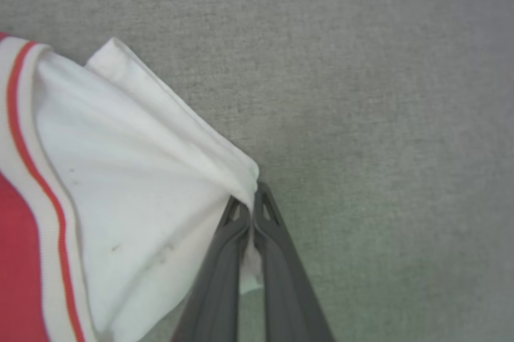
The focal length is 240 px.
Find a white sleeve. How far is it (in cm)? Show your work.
Position in the image: (132, 162)
Endpoints: (74, 205), (247, 155)
Size in pixels = √((247 − 74)² + (205 − 155)²) = 180 px
Physical size ≈ 8.1 cm
Distance from the camera = focal length × physical size ÷ size in pixels = 240 × 8.1 ÷ 180 = 10.8 cm
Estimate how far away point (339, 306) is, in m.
0.109
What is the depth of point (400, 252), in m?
0.112
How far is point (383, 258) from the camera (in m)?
0.112
